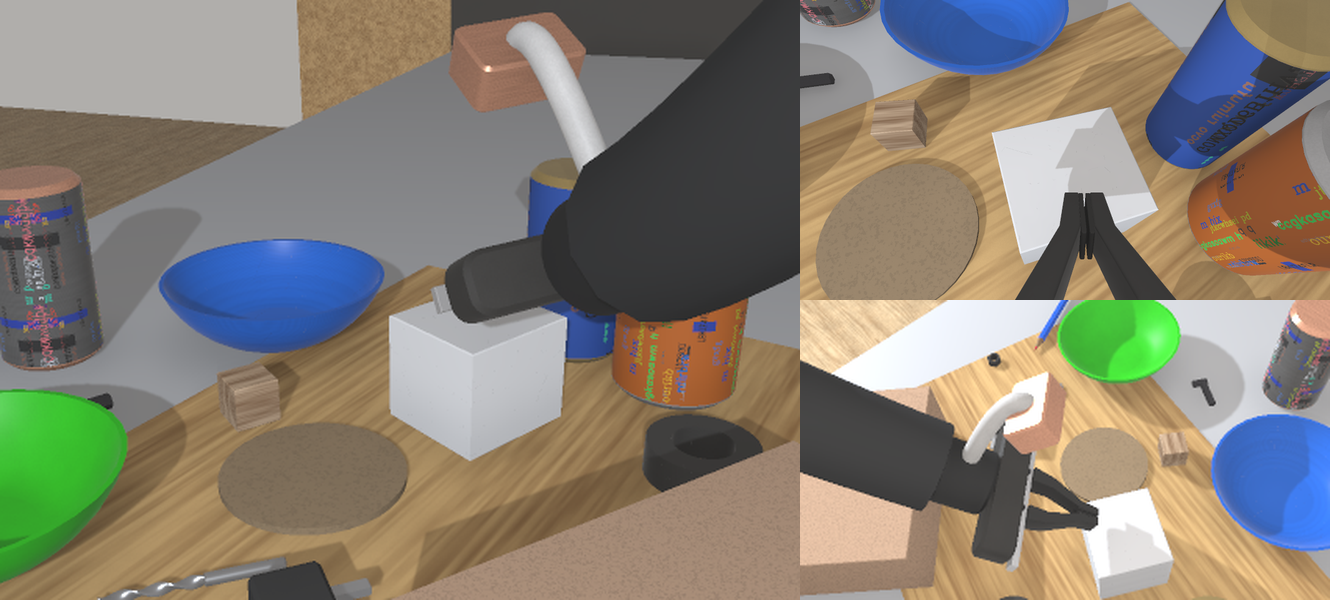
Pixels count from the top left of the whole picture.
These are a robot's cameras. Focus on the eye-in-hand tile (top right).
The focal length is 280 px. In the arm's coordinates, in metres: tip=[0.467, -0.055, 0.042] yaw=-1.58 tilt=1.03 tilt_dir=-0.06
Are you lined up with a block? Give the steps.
Block: at (899, 125)
Where the gripper would land if it went straight down: (1075, 218)
Offset right in the picture ≈ -0.117 m
Offset up in the picture ≈ 0.070 m
Picture right, in the arm's axes = (cos(yaw), sin(yaw)) = (cos(-1.58), sin(-1.58)) = (-0.009, -1.000)
Picture up, in the arm's axes = (-sin(yaw), cos(yaw)) = (1.000, -0.009)
Move = offset right × picture right + offset up × picture up = -0.117 × (-0.009, -1.000) + 0.070 × (1.000, -0.009) = (0.071, 0.116) m
Target = tip + move = (0.467, -0.055) + (0.071, 0.116) = (0.538, 0.061) m
Length of the move = √(0.071² + 0.116²) = 0.136 m
Lined up (within 0.02 m)? 0.136 ≥ 0.02, so no
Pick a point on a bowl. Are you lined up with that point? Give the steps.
Bowl: at (975, 31)
Where the gripper would land if it went straight down: (1075, 218)
Offset right in the picture ≈ -0.087 m
Offset up in the picture ≈ 0.193 m
Picture right, in the arm's axes = (cos(yaw), sin(yaw)) = (cos(-1.58), sin(-1.58)) = (-0.009, -1.000)
Picture up, in the arm's axes = (-sin(yaw), cos(yaw)) = (1.000, -0.009)
Move = offset right × picture right + offset up × picture up = -0.087 × (-0.009, -1.000) + 0.193 × (1.000, -0.009) = (0.194, 0.085) m
Target = tip + move = (0.467, -0.055) + (0.194, 0.085) = (0.661, 0.030) m
Length of the move = √(0.194² + 0.085²) = 0.212 m
Lined up (within 0.02 m)? 0.212 ≥ 0.02, so no
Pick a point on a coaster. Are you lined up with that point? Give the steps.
Coaster: at (898, 236)
Where the gripper would land if it went straight down: (1075, 218)
Offset right in the picture ≈ -0.109 m
Offset up in the picture ≈ -0.001 m
Picture right, in the arm's axes = (cos(yaw), sin(yaw)) = (cos(-1.58), sin(-1.58)) = (-0.009, -1.000)
Picture up, in the arm's axes = (-sin(yaw), cos(yaw)) = (1.000, -0.009)
Move = offset right × picture right + offset up × picture up = -0.109 × (-0.009, -1.000) + (-0.001) × (1.000, -0.009) = (0.000, 0.109) m
Target = tip + move = (0.467, -0.055) + (0.000, 0.109) = (0.467, 0.054) m
Length of the move = √(0.000² + 0.109²) = 0.109 m
Lined up (within 0.02 m)? 0.109 ≥ 0.02, so no
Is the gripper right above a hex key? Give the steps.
Hex key: at (816, 80)
Where the gripper would land if it went straight down: (1075, 218)
Offset right in the picture ≈ -0.204 m
Offset up in the picture ≈ 0.122 m
Picture right, in the arm's axes = (cos(yaw), sin(yaw)) = (cos(-1.58), sin(-1.58)) = (-0.009, -1.000)
Picture up, in the arm's axes = (-sin(yaw), cos(yaw)) = (1.000, -0.009)
Move = offset right × picture right + offset up × picture up = -0.204 × (-0.009, -1.000) + 0.122 × (1.000, -0.009) = (0.124, 0.203) m
Target = tip + move = (0.467, -0.055) + (0.124, 0.203) = (0.591, 0.148) m
Length of the move = √(0.124² + 0.203²) = 0.238 m
Lined up (within 0.02 m)? 0.238 ≥ 0.02, so no
